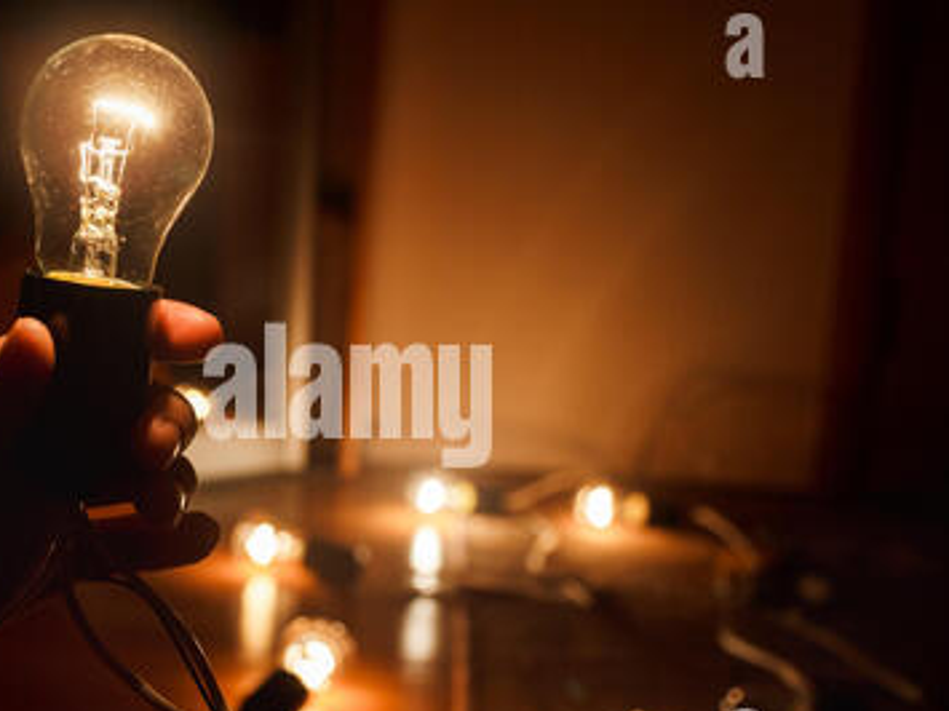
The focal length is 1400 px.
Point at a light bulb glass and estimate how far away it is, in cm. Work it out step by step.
Pixel: (110, 156)
Edges: (92, 281), (132, 36)
Span in the image = √((132 - 92)² + (281 - 36)²) = 248 px
Actual span ≈ 8.4 cm
Depth = focal length × actual span / span in the image = 1400 × 8.4 / 248 = 47.4 cm
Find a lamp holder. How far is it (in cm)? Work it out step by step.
Pixel: (89, 380)
Edges: (84, 498), (94, 281)
Span in the image = √((94 - 84)² + (498 - 281)²) = 217 px
Actual span ≈ 6.2 cm
Depth = focal length × actual span / span in the image = 1400 × 6.2 / 217 = 40.0 cm
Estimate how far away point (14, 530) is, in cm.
42.8
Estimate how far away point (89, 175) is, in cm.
47.4
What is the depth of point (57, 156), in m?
0.473
